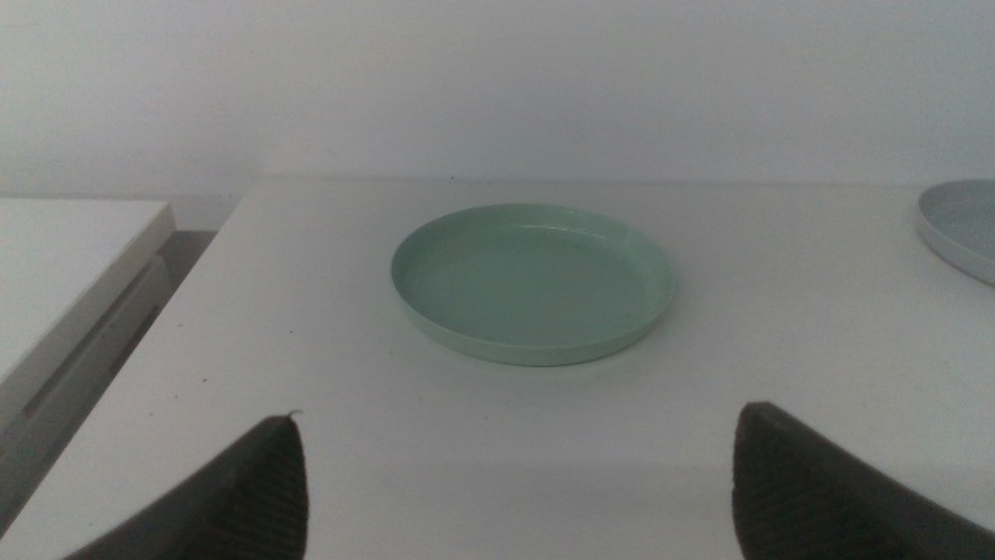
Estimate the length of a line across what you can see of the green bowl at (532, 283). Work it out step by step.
Real size ≈ 18.4 cm
Edge pixels: (394, 285), (675, 285)
Size in the image = 675 - 394 = 281 px
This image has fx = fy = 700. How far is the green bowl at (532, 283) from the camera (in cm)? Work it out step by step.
Distance from the camera = focal length * real size / size in the image = 700 * 18.4 / 281 = 45.8 cm
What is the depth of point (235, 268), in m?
0.50
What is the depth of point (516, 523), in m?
0.31
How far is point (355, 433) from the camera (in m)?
0.36
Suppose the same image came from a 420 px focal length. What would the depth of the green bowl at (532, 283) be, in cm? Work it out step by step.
Distance from the camera = focal length * real size / size in the image = 420 * 18.4 / 281 = 27.5 cm
